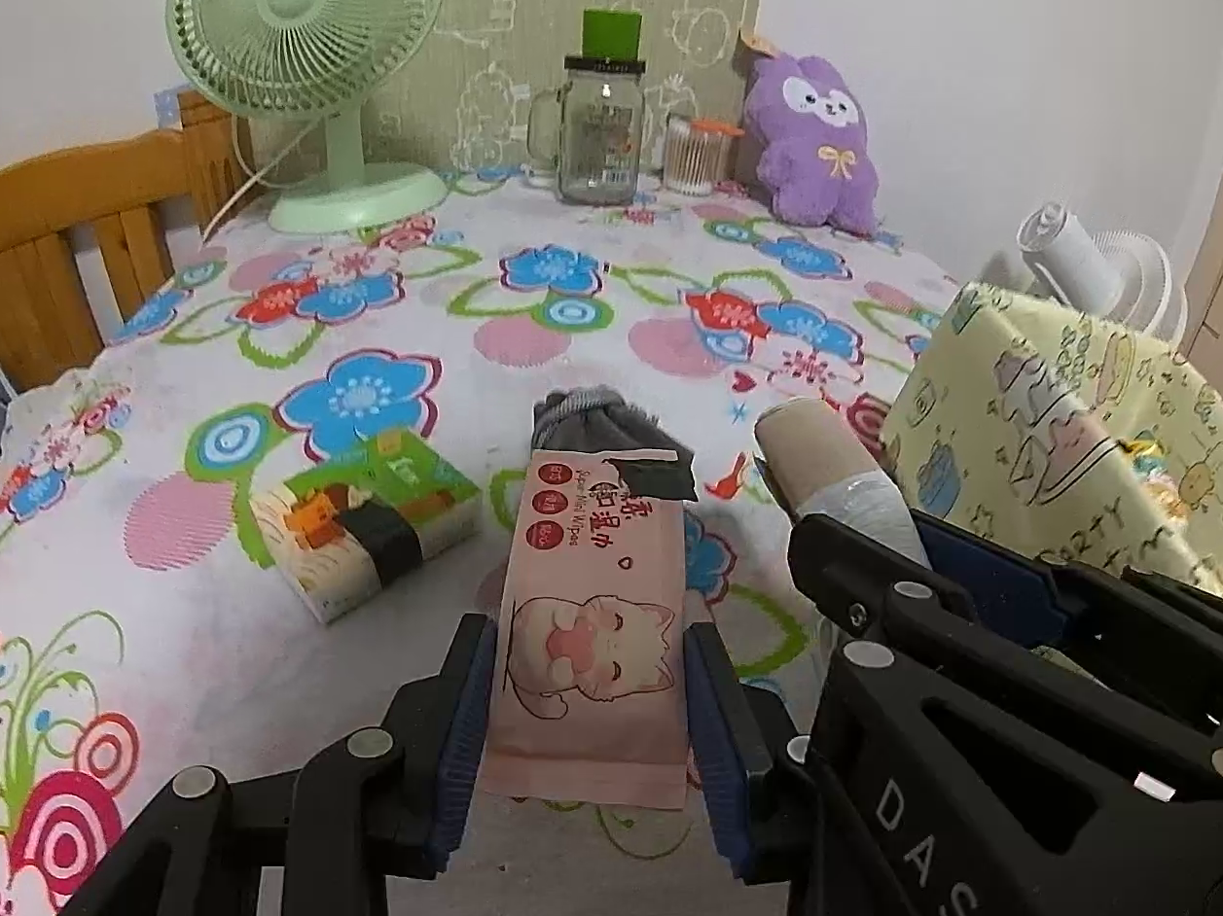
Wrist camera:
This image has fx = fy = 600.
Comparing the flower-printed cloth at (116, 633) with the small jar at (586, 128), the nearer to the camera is the flower-printed cloth.
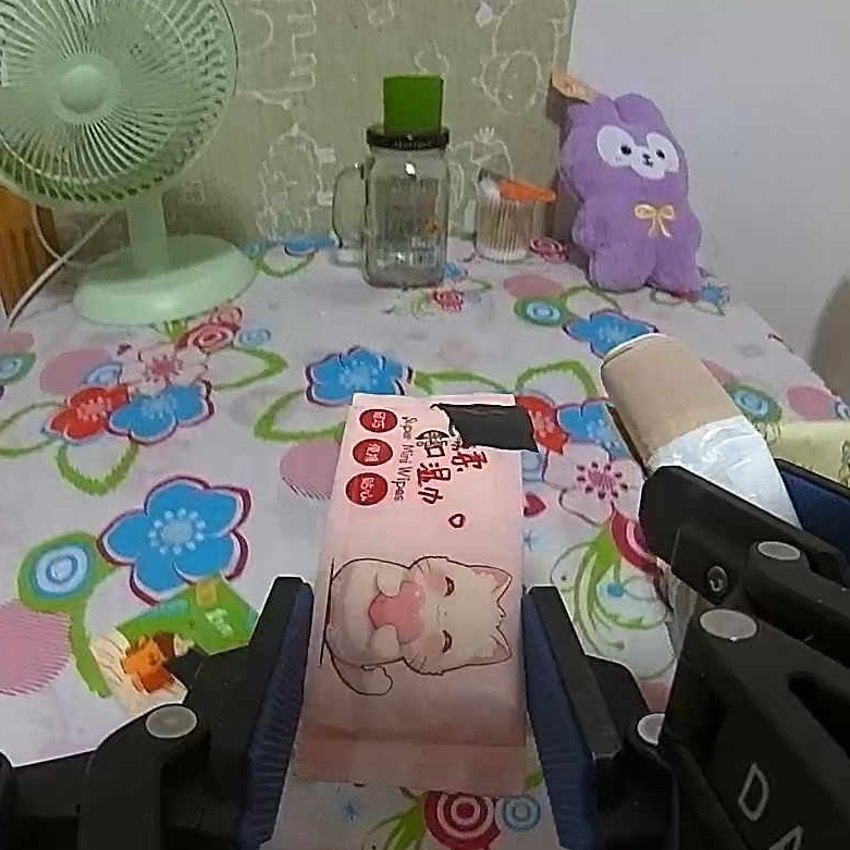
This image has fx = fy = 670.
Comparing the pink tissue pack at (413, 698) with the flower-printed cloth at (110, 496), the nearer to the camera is the pink tissue pack.
